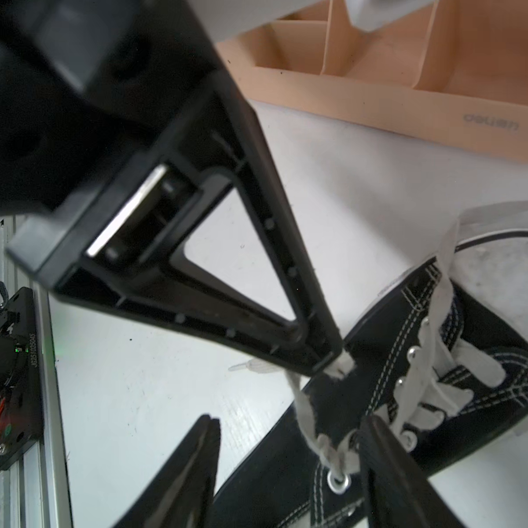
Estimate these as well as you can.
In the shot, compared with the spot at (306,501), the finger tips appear higher.
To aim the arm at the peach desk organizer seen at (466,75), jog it 5.5in right and 4.2in up.
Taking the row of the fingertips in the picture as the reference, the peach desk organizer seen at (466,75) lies above it.
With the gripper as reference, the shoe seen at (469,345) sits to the right.
